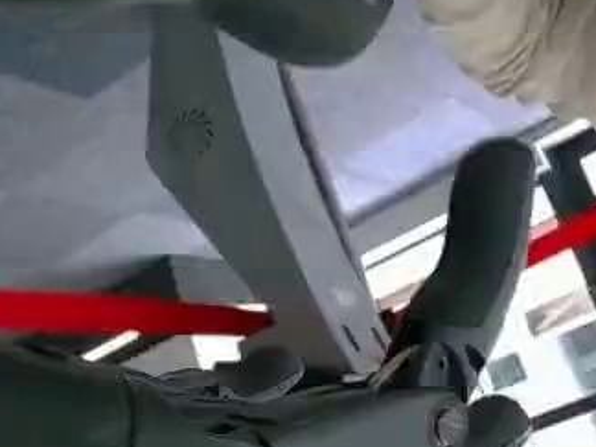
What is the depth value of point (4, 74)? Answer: about 1.95m
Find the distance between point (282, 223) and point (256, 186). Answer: about 0.08m
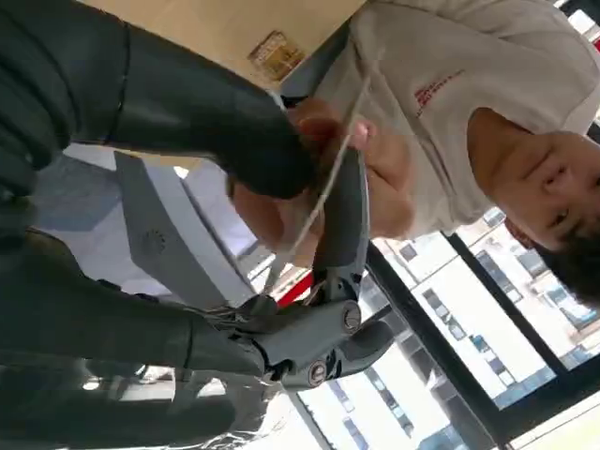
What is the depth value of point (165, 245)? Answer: about 1.34m
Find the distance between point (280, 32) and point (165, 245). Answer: about 0.96m
